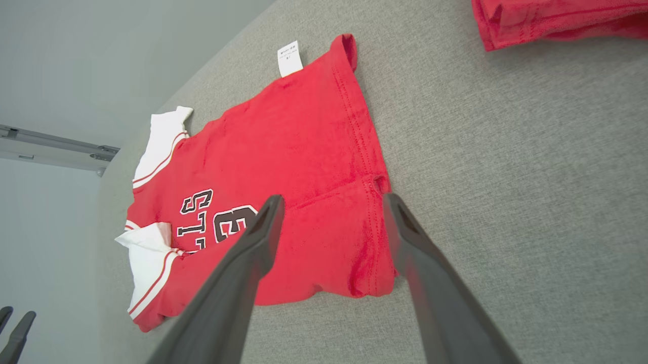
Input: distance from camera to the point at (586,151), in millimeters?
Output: 148 mm.
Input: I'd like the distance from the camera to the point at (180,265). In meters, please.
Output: It's 0.308 m away.
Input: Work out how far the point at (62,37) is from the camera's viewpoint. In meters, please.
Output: Approximately 0.593 m.
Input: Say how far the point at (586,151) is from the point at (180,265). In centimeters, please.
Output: Just about 39.5 cm.
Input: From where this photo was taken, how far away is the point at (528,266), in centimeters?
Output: Around 15.7 cm.
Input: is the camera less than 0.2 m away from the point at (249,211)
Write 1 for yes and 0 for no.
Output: 0
